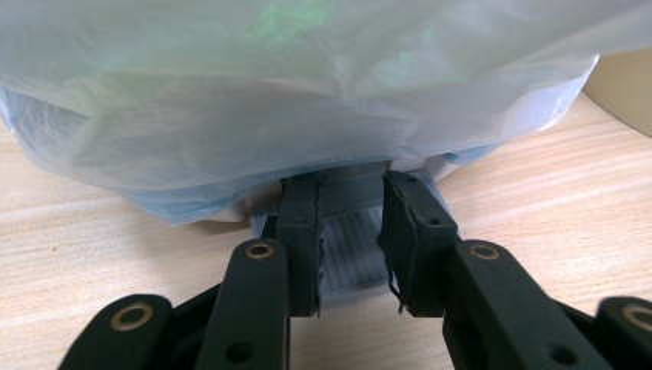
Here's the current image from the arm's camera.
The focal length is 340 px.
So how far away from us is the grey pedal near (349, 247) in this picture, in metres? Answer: 0.108 metres.
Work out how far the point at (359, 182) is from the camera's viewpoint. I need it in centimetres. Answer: 12.2 centimetres.
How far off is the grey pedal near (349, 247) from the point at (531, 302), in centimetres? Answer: 6.0 centimetres.
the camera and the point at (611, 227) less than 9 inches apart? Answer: Yes.
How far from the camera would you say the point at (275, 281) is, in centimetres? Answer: 6.1 centimetres.
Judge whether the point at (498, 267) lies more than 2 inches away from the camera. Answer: Yes.
